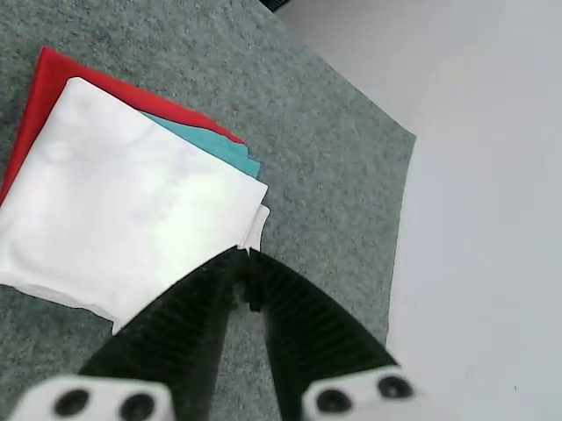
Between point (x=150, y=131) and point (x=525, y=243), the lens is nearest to point (x=150, y=131).
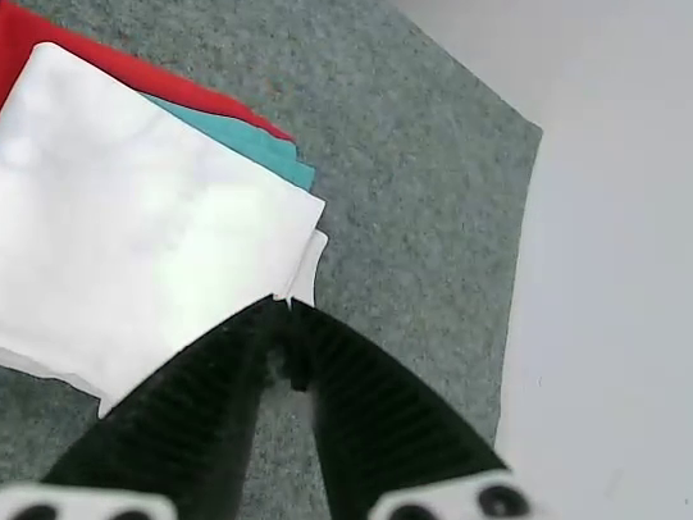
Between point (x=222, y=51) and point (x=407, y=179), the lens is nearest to point (x=222, y=51).
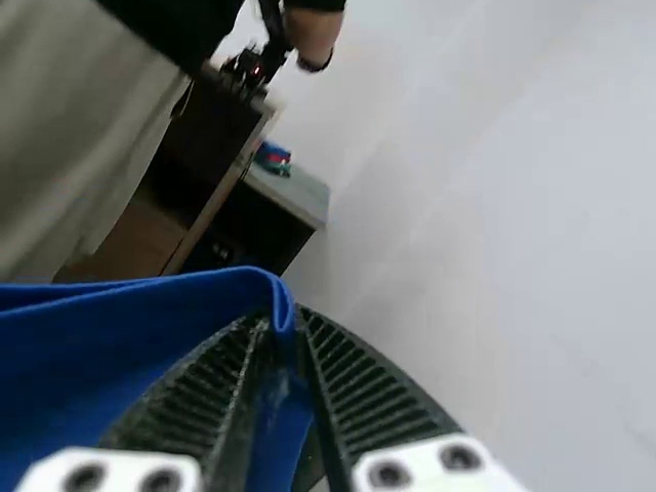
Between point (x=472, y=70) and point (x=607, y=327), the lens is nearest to point (x=607, y=327).
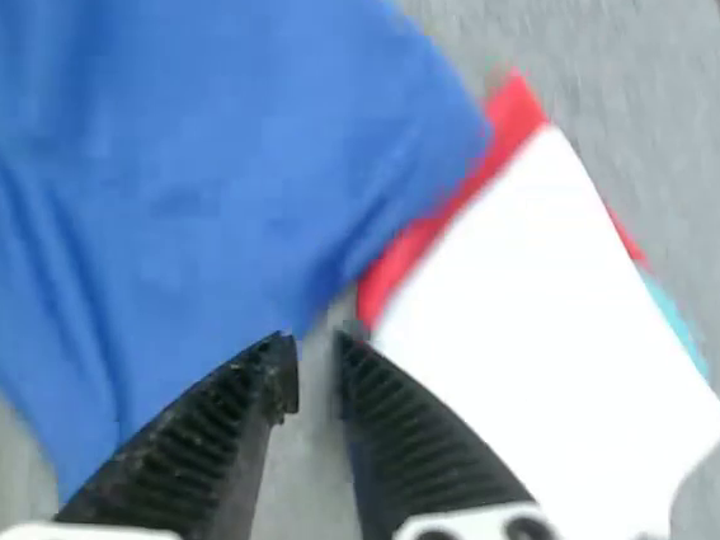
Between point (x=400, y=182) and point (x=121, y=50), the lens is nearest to point (x=121, y=50).
